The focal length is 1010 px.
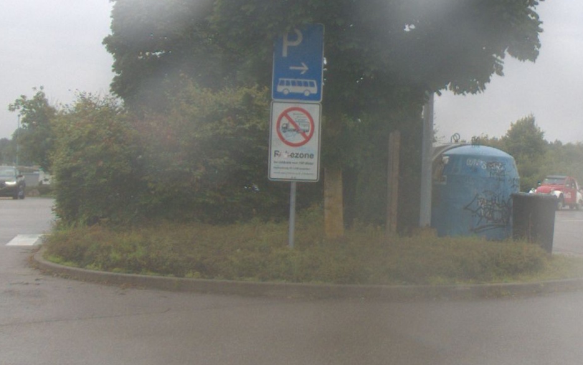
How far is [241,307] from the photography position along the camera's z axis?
1006 cm

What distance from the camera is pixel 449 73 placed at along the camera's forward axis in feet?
42.2

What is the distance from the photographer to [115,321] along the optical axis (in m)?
9.31

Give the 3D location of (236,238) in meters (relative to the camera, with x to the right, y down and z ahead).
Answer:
(-0.71, 0.69, 13.16)

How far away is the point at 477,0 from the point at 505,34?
1.69ft

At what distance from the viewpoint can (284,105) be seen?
11982mm

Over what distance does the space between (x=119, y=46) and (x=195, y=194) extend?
7.70 meters

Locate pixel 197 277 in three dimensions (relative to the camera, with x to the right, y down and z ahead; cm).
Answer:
(-103, 100, 1132)

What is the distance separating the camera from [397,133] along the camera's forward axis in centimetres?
1650

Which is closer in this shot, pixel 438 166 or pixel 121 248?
pixel 121 248

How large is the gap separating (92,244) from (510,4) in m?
5.85

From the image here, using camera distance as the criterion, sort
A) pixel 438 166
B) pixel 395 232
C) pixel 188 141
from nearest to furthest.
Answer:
1. pixel 395 232
2. pixel 188 141
3. pixel 438 166

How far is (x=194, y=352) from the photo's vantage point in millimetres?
7780

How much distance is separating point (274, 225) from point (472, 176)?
11.1 ft

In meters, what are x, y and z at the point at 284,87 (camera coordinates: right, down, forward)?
(-0.08, -1.08, 11.99)

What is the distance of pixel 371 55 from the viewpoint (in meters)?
11.9

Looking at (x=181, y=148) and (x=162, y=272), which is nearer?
(x=162, y=272)

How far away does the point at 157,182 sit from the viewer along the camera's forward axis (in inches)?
625

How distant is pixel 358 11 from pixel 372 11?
0.60 ft

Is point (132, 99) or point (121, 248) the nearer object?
point (121, 248)

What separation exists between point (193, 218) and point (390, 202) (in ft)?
10.4

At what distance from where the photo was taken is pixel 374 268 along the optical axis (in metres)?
11.2

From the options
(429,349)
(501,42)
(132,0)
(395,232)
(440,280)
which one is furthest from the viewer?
(132,0)
